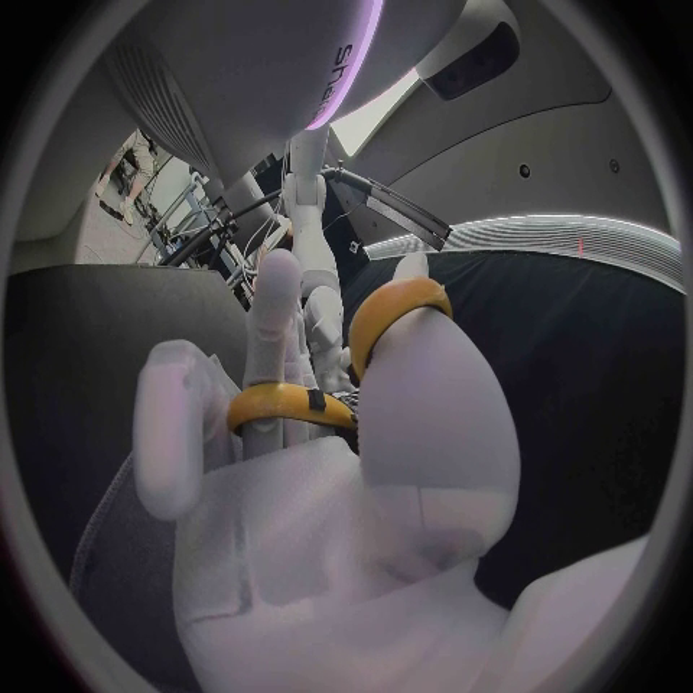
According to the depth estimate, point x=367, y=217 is 2.2 m from the camera.
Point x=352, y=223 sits 2.6 m from the camera.
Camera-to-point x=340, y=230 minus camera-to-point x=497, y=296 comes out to 1.6 m.
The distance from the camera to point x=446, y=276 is 1.5 m.
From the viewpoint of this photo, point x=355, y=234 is 2.6 m away.
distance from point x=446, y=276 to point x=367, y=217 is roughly 1.3 m
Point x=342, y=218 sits 2.6 m from the camera.
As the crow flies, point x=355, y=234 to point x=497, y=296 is 2.1 m.
